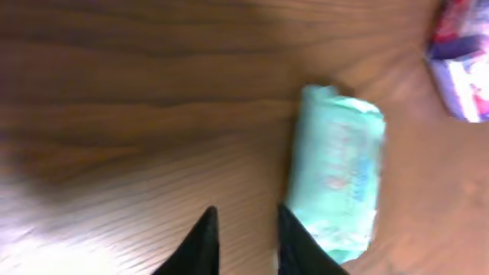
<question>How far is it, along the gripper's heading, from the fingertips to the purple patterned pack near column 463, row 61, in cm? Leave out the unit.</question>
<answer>21.8</answer>
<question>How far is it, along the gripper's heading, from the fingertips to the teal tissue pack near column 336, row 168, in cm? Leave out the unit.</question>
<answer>7.8</answer>
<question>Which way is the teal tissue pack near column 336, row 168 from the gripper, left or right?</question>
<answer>right</answer>
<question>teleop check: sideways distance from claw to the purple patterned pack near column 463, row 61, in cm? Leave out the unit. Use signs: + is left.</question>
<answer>-24.8</answer>
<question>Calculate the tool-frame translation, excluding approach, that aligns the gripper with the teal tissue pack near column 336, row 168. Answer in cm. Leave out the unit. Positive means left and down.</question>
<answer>-6.6, 2.2</answer>
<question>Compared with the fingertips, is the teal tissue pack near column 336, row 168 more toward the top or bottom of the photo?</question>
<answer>top</answer>
